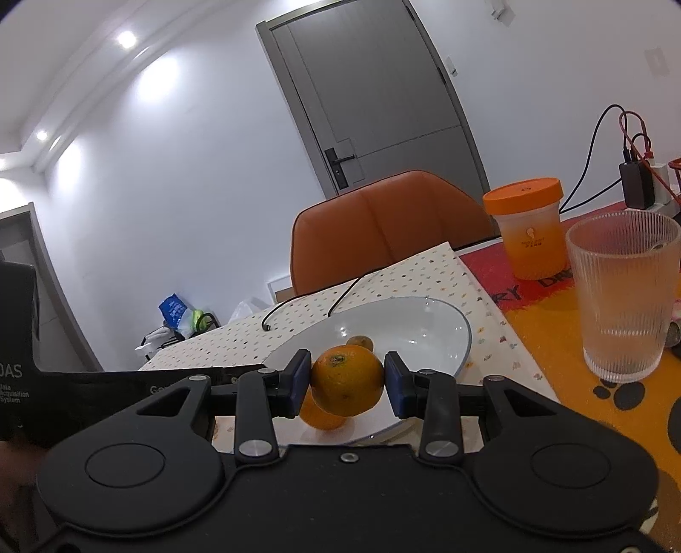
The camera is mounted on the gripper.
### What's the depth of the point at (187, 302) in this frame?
~200.8 cm.

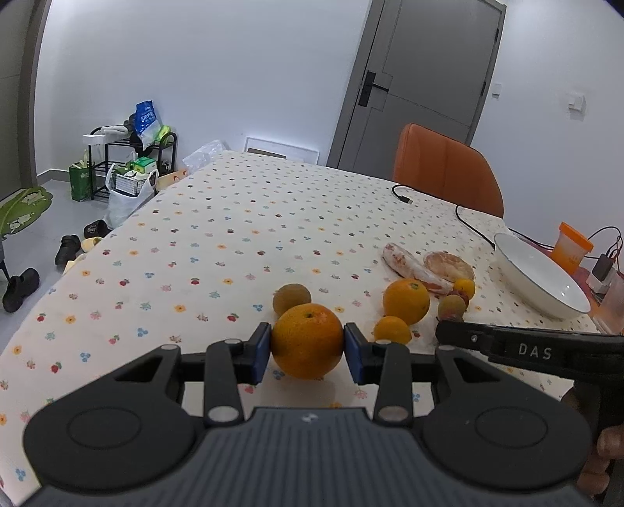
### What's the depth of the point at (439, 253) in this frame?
~31.5 cm.

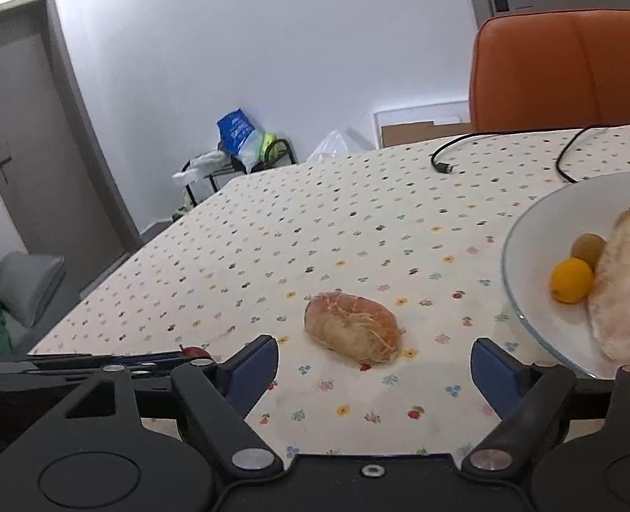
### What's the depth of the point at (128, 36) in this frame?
~207.1 cm.

